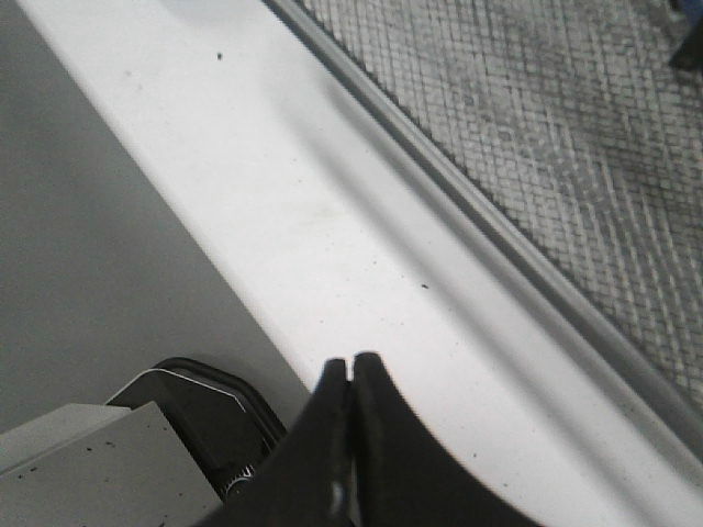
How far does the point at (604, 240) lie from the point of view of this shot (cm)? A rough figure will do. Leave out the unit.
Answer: 21
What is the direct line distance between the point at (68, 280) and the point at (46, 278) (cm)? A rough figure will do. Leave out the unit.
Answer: 5
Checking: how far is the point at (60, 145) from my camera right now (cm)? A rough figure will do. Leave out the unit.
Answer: 122
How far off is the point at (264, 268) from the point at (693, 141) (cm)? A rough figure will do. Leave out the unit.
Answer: 18
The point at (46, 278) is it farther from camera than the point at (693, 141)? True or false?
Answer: True
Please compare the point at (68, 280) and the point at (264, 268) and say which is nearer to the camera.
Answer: point at (264, 268)
